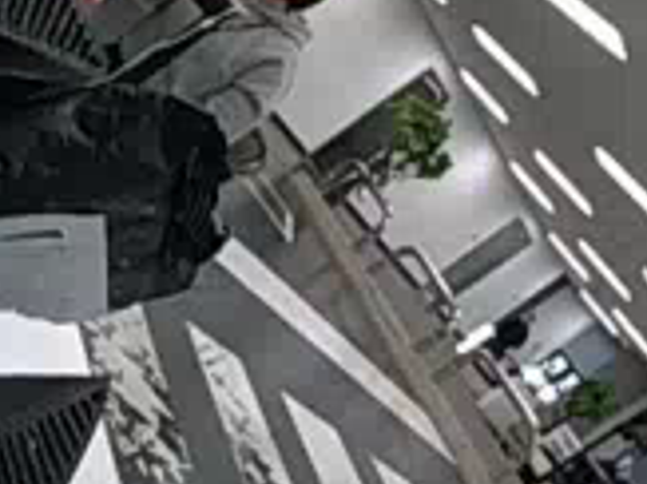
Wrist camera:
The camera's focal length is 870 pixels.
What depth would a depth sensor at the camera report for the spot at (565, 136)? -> Approx. 7.24 meters
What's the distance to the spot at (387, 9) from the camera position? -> Approx. 7.19 meters
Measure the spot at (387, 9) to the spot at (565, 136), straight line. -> Approx. 1.86 meters
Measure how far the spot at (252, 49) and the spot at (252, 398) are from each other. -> Approx. 1.74 meters
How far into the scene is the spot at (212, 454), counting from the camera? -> Approx. 2.86 meters
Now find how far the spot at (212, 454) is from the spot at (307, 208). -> Approx. 4.66 meters
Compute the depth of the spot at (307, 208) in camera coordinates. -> Approx. 7.41 meters
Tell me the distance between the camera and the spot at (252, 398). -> Approx. 3.58 meters
